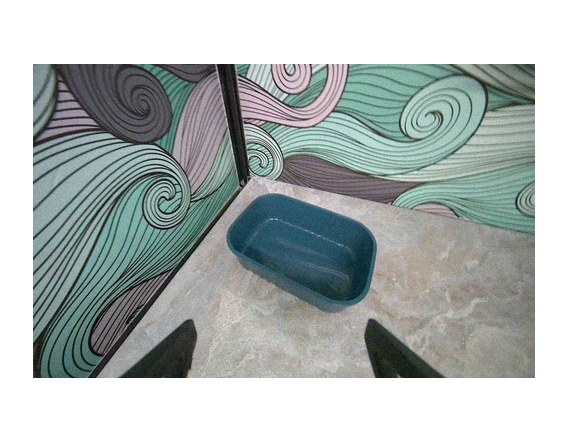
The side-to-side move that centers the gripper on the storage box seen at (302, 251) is 4.4 centimetres right.
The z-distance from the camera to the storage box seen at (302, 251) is 36.0 centimetres.
